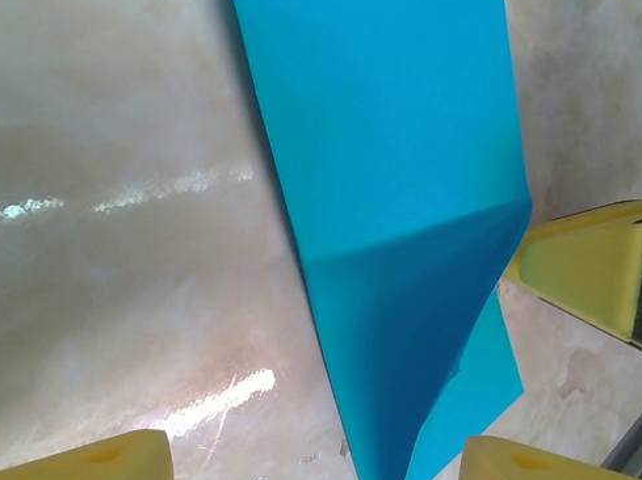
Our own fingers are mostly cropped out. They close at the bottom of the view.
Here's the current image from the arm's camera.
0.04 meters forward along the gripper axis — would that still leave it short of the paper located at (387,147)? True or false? true
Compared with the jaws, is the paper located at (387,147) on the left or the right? right
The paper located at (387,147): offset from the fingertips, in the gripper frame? right: 0.022 meters, up: 0.034 meters, forward: 0.096 meters
